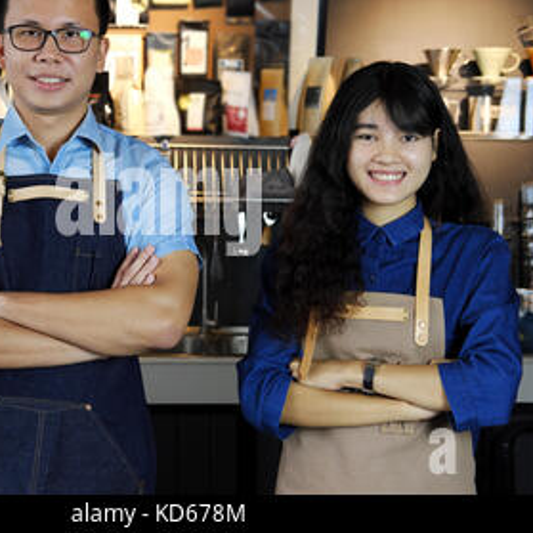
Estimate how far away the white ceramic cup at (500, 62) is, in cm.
291.8
